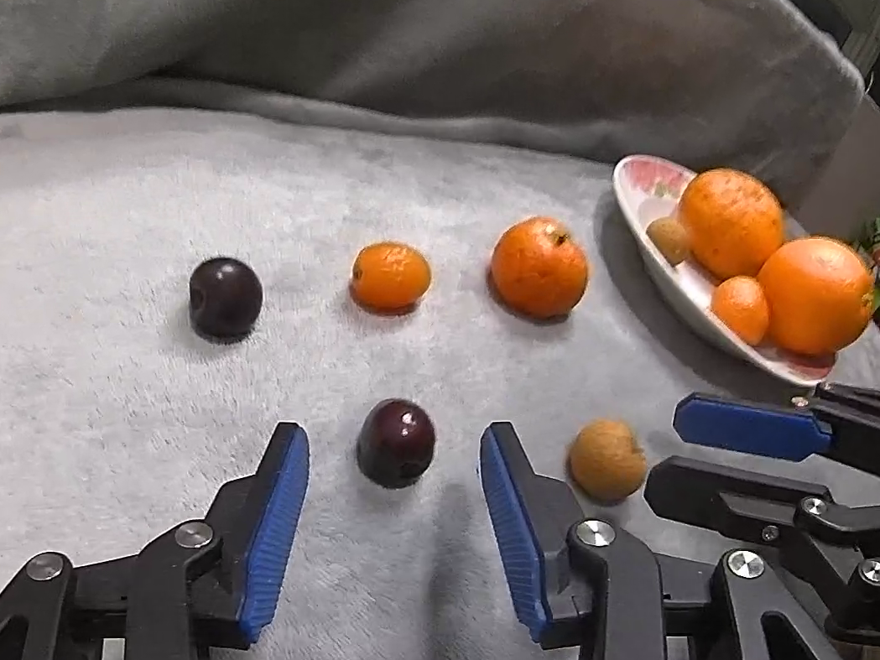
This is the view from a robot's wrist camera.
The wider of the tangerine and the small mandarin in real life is the tangerine.
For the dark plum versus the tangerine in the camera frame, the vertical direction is down.
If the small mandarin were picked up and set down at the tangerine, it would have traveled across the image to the right.
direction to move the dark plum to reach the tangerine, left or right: right
